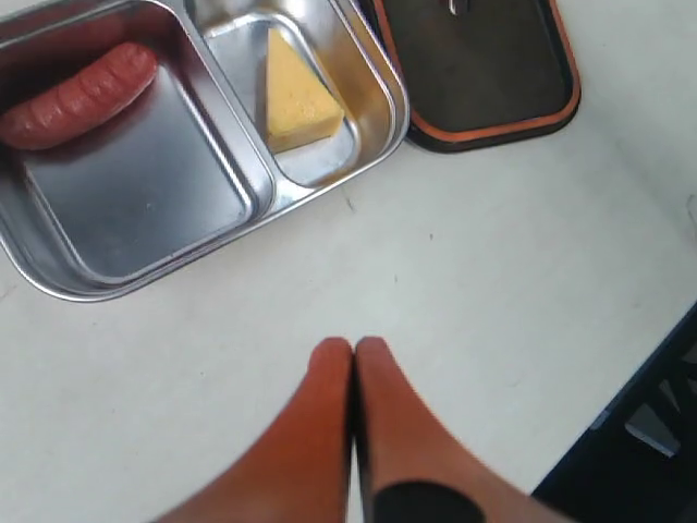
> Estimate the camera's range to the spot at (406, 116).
Close to 32.2 centimeters.
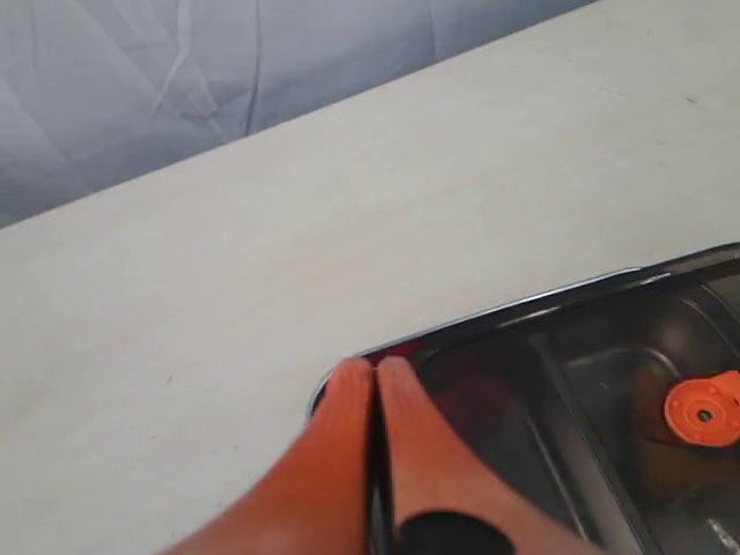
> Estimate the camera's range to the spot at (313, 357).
Close to 40.1 centimeters.
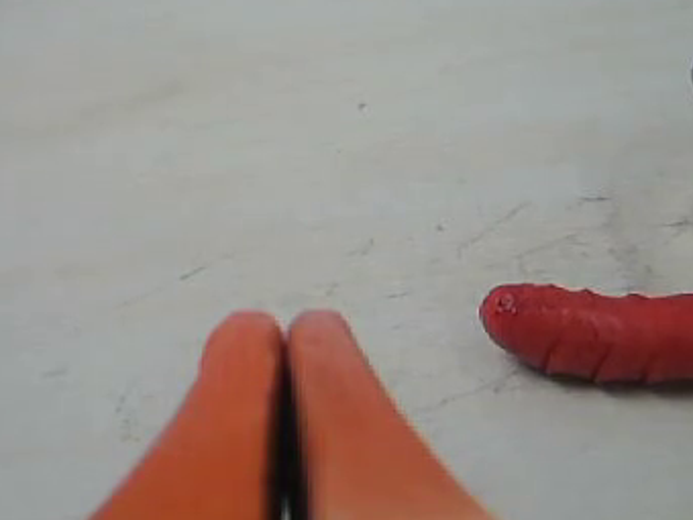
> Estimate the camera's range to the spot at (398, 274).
Close to 40.6 centimeters.
